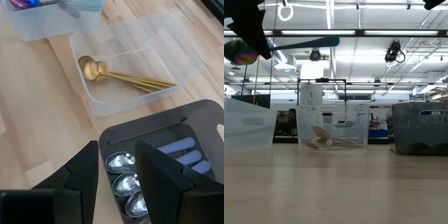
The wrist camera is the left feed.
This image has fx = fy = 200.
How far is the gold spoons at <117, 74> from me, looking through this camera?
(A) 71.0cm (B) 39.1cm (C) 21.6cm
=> (B)
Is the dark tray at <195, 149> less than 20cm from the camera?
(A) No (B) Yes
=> (A)
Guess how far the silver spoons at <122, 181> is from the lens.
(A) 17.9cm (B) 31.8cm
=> (B)
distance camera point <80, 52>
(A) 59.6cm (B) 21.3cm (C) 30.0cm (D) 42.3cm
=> (D)
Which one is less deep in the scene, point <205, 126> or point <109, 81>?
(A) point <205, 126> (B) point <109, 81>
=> (A)
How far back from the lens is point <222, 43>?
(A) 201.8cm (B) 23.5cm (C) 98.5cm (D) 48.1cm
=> (D)
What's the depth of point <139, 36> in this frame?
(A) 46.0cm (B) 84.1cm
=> (A)
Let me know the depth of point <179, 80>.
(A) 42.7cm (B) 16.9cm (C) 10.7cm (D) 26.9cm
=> (A)
